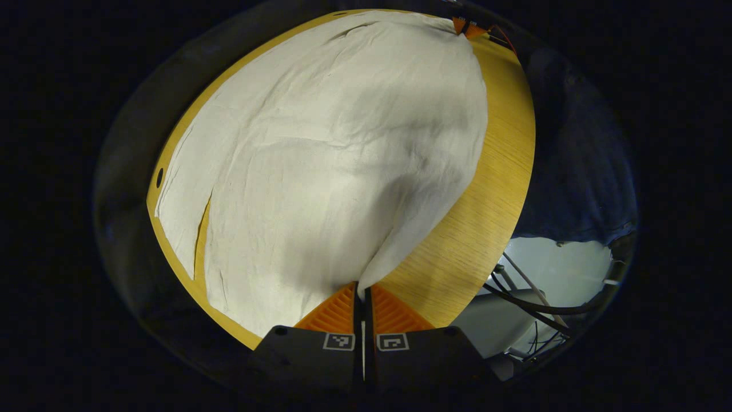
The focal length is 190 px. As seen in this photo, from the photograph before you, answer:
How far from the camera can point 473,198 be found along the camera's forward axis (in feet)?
0.395

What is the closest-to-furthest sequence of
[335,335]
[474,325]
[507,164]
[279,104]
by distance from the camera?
[335,335] → [507,164] → [279,104] → [474,325]

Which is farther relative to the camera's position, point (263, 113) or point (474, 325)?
point (474, 325)

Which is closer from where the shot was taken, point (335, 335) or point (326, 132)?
point (335, 335)

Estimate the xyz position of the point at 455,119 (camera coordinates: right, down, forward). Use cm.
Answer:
(7.6, -8.6, 12.4)

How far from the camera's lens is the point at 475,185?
0.395 feet

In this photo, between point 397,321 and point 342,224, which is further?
point 342,224

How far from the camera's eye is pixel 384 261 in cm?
12.8

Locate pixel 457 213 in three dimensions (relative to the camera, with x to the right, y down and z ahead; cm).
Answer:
(6.7, 0.3, 12.2)

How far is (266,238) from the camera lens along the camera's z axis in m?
0.145

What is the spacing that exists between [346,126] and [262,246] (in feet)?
0.462

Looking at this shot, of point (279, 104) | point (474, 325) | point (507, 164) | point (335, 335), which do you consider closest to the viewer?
point (335, 335)

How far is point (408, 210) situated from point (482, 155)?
0.081 meters

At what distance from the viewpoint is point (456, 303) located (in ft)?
0.389

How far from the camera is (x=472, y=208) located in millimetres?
121

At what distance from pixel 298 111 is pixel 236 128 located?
0.314ft

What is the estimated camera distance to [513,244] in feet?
2.429

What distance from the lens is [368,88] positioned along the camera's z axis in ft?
0.459

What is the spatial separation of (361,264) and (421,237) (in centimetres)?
5.0

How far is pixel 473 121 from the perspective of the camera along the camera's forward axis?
121 mm

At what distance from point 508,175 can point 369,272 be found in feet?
0.471

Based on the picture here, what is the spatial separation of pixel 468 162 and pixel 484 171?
0.016m

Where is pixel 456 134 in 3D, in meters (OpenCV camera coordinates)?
(0.074, -0.069, 0.123)
